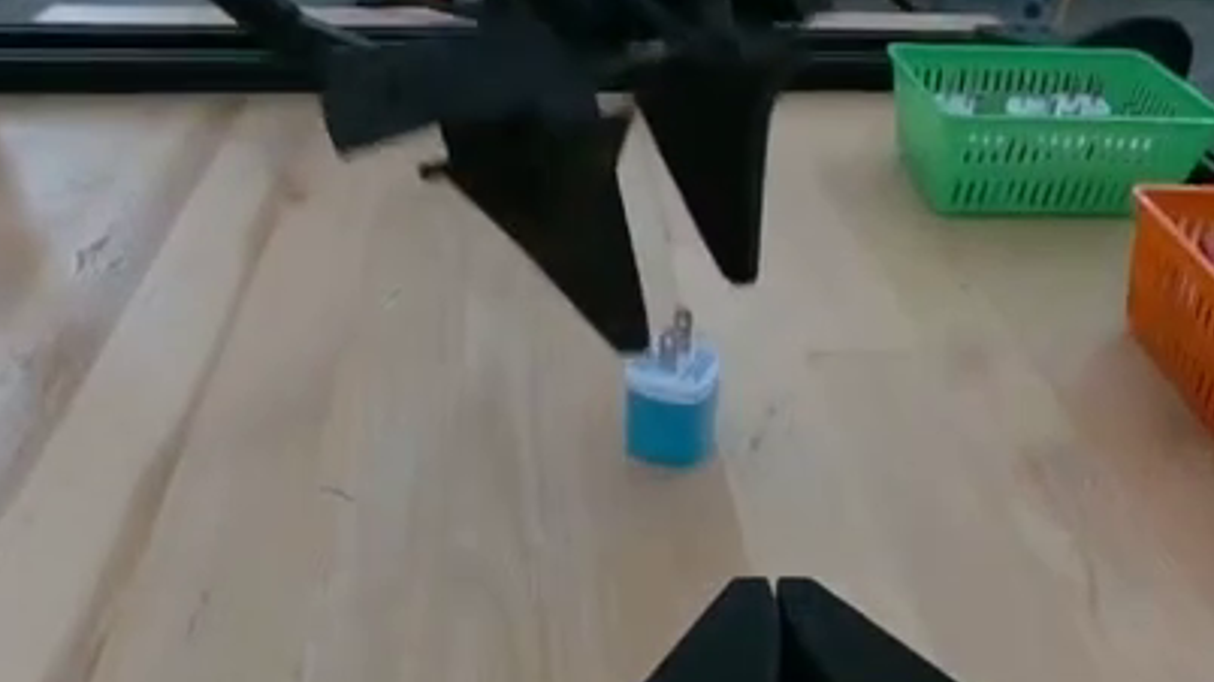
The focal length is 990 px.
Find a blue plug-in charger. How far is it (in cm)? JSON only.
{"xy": [674, 372], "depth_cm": 33.4}
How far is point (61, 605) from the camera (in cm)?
28.6
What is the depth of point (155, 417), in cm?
35.6
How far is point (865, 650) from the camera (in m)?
0.085
